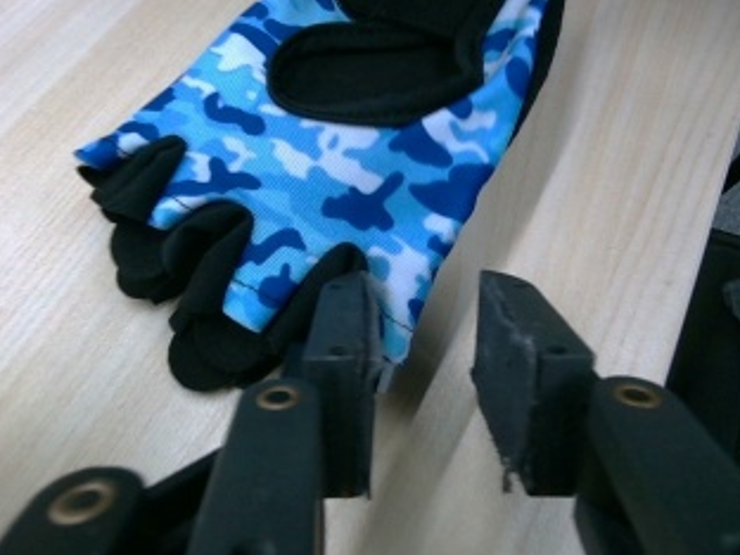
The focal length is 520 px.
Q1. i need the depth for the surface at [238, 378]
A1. 11.4 cm.

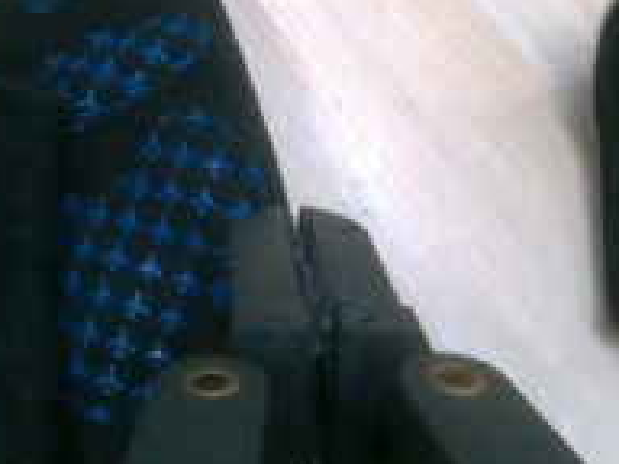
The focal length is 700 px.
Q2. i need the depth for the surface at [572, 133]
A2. 14.9 cm.

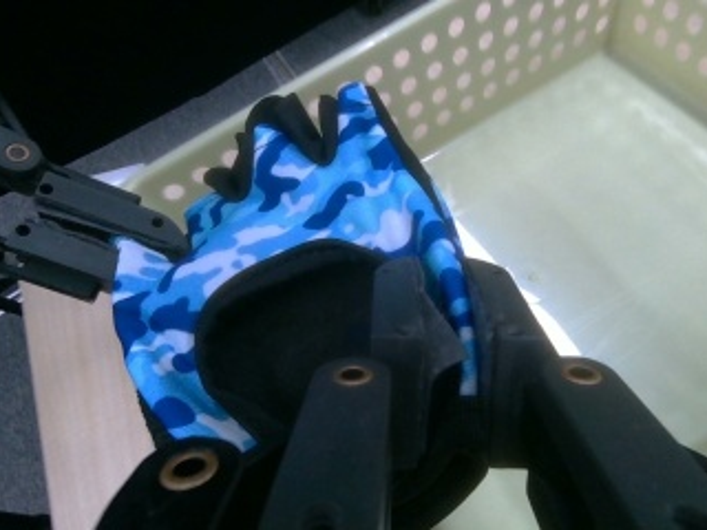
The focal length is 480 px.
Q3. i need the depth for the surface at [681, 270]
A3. 20.3 cm.

